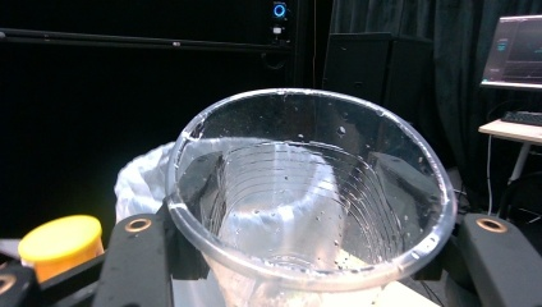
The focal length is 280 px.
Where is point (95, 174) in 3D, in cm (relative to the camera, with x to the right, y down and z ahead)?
(-71.9, 8.8, 113.3)

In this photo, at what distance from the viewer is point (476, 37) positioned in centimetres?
179.6

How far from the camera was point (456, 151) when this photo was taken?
6.402ft

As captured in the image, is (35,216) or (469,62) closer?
(35,216)

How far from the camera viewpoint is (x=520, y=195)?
0.823 meters

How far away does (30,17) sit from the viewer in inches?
35.37

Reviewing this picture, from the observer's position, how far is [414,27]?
1.985m

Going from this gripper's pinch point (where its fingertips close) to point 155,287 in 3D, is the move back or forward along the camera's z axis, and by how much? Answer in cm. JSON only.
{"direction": "back", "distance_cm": 6.1}

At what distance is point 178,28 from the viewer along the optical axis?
4.010ft

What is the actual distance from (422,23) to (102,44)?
1976 mm

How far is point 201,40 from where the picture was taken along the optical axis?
130.5 centimetres

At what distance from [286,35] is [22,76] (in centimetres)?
120.8

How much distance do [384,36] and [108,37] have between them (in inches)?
52.67

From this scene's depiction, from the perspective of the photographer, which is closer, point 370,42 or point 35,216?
point 35,216

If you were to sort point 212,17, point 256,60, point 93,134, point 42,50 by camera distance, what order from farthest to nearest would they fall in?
point 256,60
point 212,17
point 93,134
point 42,50

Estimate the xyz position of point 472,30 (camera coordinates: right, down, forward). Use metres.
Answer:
(1.306, -0.798, 1.785)

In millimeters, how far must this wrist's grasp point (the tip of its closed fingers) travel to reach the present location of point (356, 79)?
1687

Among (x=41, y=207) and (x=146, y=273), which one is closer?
(x=146, y=273)

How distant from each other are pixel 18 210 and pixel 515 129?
2.073m

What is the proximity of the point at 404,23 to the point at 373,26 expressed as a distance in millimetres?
228

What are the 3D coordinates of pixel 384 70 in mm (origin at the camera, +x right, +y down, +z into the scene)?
(635, -460, 1549)

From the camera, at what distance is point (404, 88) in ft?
5.542

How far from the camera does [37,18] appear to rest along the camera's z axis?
91.1 cm

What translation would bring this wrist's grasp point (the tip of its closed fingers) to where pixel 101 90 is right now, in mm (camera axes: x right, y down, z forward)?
(-671, -254, 970)

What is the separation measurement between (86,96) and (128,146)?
0.829 ft

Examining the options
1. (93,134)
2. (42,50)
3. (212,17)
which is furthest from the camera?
(212,17)

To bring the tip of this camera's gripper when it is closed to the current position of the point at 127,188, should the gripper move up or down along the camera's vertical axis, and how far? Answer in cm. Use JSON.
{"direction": "down", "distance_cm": 2.7}
